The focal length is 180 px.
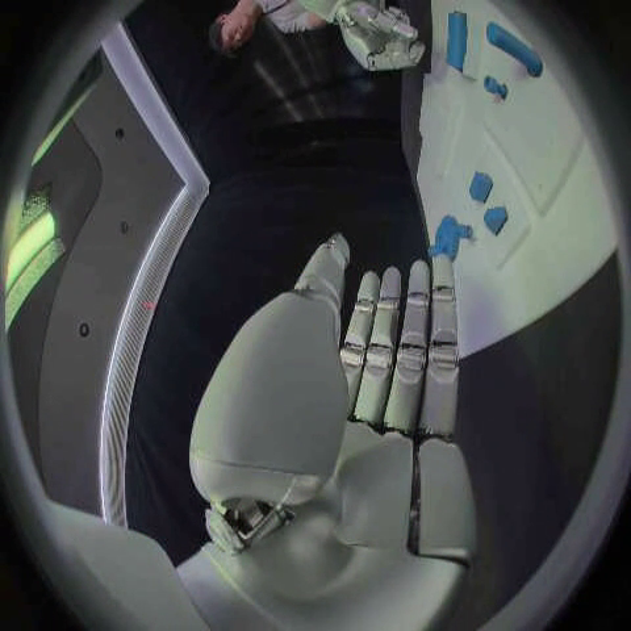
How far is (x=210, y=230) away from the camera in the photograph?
1.257m

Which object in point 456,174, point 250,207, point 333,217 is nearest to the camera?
point 456,174

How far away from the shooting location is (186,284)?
118.1 cm

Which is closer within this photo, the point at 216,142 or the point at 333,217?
the point at 333,217

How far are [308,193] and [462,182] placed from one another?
37.09 inches

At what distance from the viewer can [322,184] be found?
946 millimetres

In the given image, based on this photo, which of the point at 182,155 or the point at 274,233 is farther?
the point at 182,155

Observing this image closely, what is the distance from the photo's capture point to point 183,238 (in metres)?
1.436

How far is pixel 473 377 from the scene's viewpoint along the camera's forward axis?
0.158 m

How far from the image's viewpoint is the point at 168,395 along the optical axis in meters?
0.952

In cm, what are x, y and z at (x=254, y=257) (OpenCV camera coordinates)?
(-36.0, -26.4, 95.8)

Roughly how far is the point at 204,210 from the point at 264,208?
0.903 m

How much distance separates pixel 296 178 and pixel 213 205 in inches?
36.09

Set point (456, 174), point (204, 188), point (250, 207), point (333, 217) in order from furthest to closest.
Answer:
point (204, 188), point (250, 207), point (333, 217), point (456, 174)

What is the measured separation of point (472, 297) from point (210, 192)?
2156mm

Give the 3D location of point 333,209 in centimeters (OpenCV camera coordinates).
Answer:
(8.2, -43.7, 86.1)

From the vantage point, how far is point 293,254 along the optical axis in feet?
2.820

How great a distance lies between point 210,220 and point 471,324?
1746 millimetres

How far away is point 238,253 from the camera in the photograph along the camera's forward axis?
102.4 centimetres

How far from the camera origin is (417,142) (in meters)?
0.305

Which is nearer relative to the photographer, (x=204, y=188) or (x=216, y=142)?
(x=216, y=142)

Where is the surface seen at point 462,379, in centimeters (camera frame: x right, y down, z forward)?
(19.4, 6.9, 18.4)

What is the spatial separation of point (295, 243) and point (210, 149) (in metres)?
1.446
